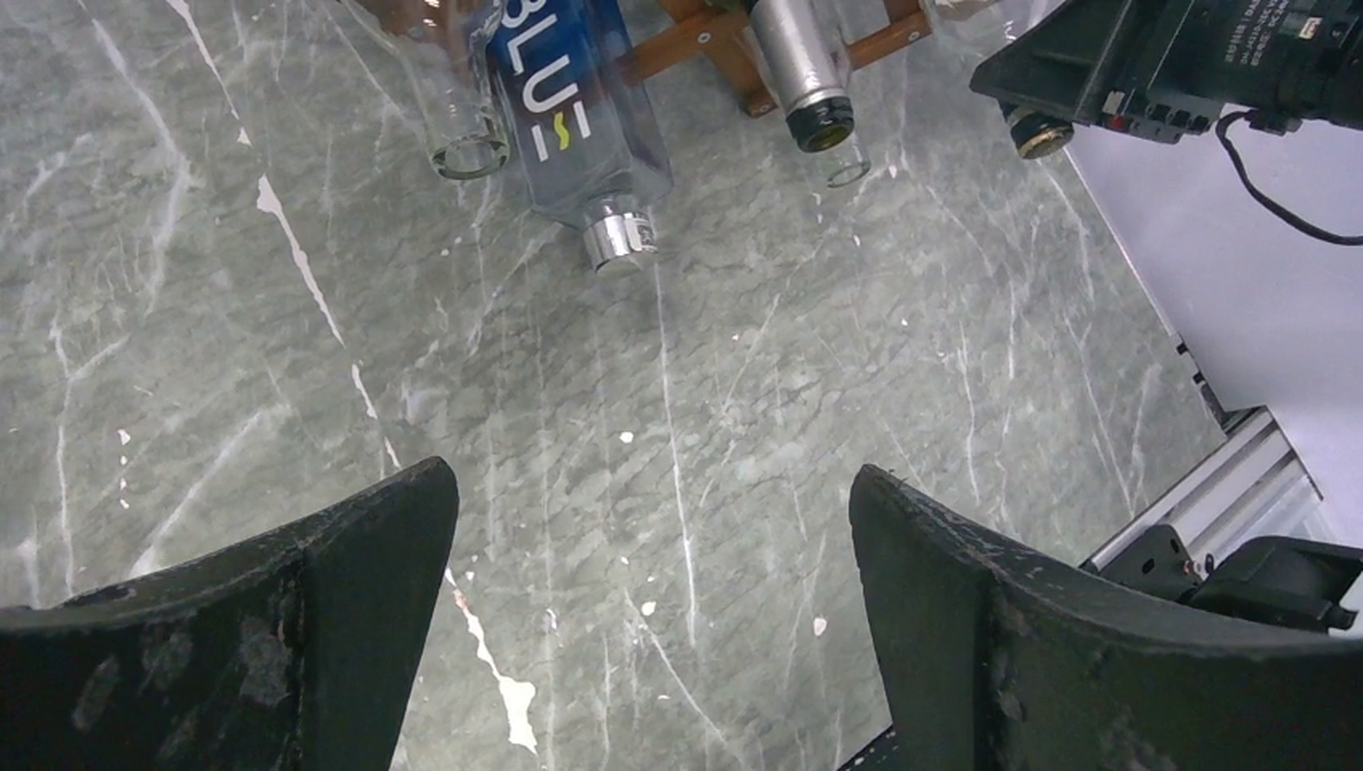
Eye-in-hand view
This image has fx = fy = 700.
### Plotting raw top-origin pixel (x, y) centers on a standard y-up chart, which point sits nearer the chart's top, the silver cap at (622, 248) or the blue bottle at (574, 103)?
the silver cap

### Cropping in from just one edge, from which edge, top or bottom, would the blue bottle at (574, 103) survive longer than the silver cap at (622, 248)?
bottom

